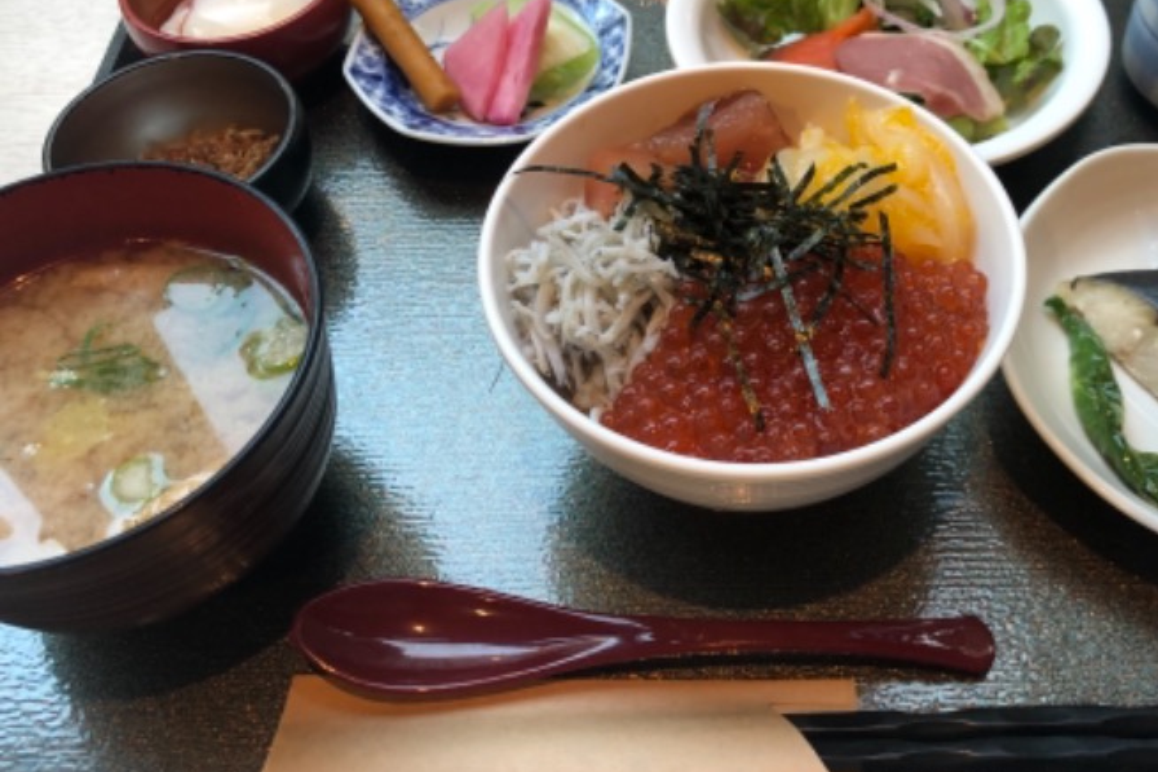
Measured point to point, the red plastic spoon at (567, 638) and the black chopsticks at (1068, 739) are 12 centimetres apart.
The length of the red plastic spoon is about 17 centimetres.
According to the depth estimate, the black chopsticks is 37 centimetres from the camera.
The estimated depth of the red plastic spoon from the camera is 38 centimetres.
